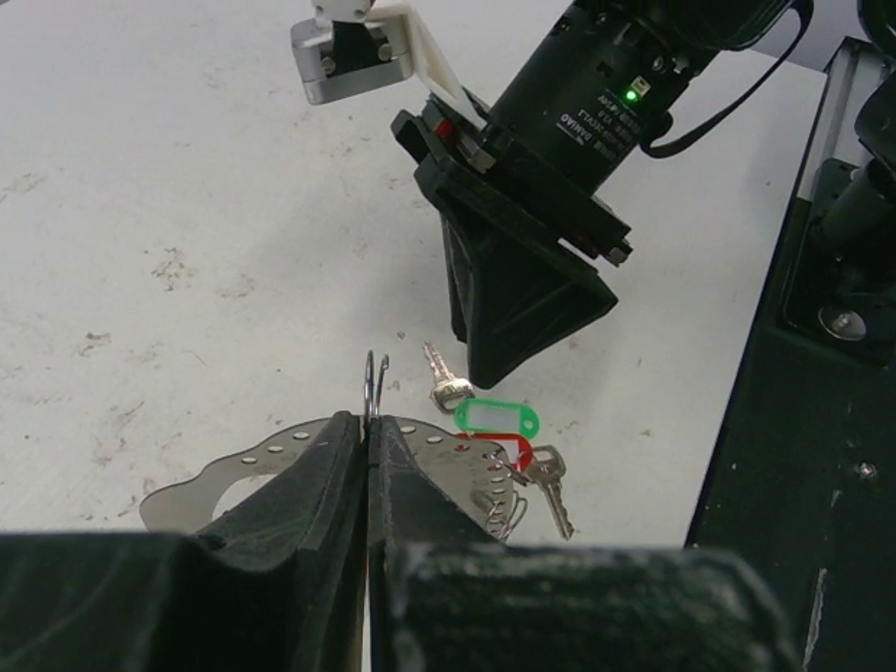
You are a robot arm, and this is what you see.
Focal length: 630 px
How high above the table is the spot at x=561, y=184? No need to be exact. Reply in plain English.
Its height is 16 cm.
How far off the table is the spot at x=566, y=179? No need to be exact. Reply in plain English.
It's 16 cm up.
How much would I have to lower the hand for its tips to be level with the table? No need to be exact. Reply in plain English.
The tips are 19 cm up.
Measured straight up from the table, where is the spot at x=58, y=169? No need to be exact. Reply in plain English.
It's 0 cm up.
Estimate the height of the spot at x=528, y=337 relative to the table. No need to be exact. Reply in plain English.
Its height is 9 cm.
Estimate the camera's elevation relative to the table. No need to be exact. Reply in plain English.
The camera is at 32 cm.
